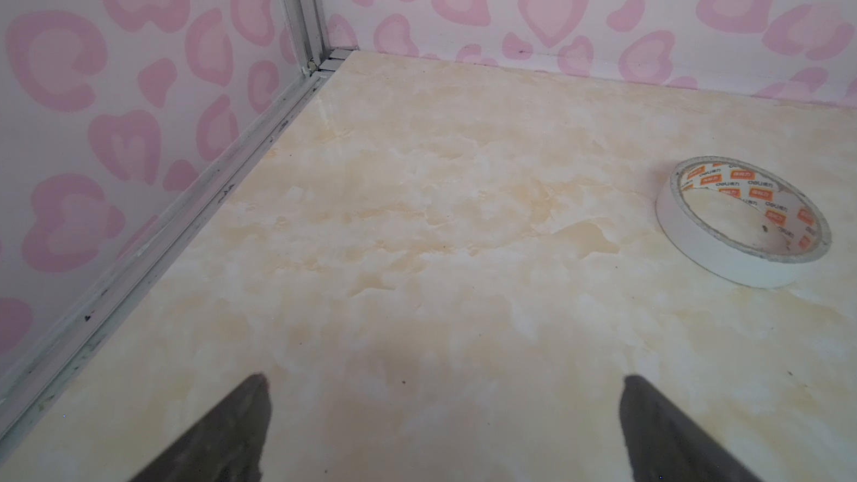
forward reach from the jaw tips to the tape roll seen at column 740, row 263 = 113 millimeters
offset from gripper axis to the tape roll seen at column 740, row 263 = 182 millimeters right, 49 millimeters down
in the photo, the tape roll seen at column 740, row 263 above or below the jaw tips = above
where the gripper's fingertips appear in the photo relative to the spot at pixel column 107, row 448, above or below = above
